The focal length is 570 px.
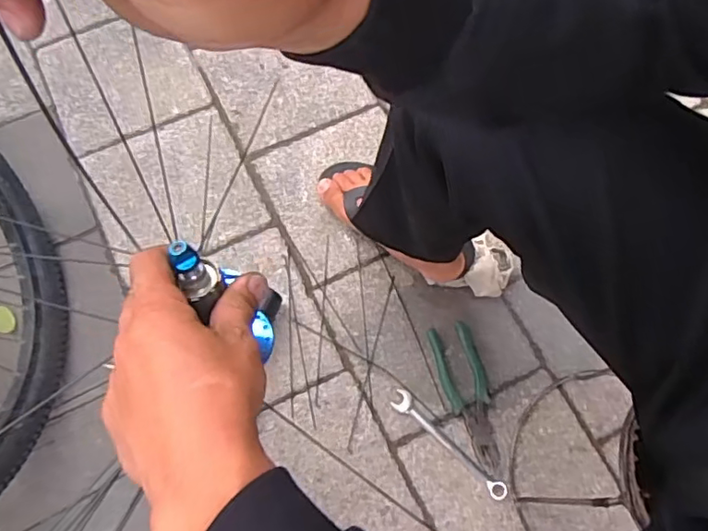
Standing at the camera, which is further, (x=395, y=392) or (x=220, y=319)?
(x=395, y=392)

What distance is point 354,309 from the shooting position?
2.785 ft

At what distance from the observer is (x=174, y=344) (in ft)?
1.02

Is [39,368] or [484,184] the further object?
[39,368]

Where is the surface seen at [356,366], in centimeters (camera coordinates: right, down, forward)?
(0.4, 14.4, 82.2)

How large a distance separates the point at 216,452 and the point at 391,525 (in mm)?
546

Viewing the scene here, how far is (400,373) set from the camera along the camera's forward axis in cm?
81.9

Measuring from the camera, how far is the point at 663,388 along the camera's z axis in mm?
441

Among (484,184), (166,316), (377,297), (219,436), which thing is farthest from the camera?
(377,297)

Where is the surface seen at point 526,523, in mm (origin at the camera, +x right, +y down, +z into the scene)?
(224, 335, 751)

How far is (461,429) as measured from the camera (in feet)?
2.59

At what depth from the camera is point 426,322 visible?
0.84 m

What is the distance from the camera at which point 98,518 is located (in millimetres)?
727

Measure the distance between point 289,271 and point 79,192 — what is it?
34.7cm

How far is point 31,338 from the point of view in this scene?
2.500 ft

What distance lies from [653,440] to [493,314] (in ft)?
1.27

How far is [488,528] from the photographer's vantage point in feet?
2.44

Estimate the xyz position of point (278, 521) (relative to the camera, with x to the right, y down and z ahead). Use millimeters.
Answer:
(-35, 118, 265)

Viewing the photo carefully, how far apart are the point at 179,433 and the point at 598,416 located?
26.50 inches

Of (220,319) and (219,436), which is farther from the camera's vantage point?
(220,319)

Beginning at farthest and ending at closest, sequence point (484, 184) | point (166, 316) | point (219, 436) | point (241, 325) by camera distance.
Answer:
point (484, 184), point (241, 325), point (166, 316), point (219, 436)

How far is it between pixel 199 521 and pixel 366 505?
53.8 cm

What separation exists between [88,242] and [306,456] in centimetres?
45.7
